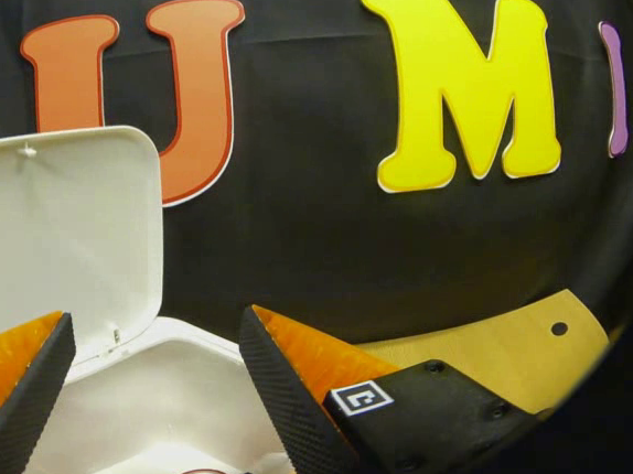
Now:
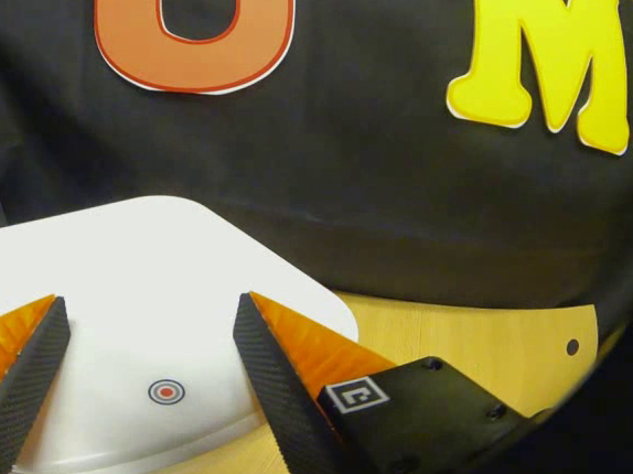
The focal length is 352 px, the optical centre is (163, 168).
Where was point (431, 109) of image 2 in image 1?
[364, 190]
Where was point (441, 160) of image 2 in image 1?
[379, 228]
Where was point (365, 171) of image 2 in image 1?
[312, 252]
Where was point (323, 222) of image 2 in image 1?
[281, 300]
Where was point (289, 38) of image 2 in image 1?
[229, 150]
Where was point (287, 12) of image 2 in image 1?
[226, 124]
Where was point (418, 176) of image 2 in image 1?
[360, 246]
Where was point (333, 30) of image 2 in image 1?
[269, 132]
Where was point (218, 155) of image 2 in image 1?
[175, 258]
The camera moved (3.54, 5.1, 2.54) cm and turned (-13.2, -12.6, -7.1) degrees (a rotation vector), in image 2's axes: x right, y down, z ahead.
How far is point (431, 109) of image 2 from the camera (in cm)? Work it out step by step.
In image 1: (364, 190)
Lens distortion: too large to triangulate
Depth by eye ≈ 27.9 cm
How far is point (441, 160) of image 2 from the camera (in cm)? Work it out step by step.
In image 1: (379, 228)
Lens distortion: too large to triangulate
Depth by eye ≈ 28.8 cm
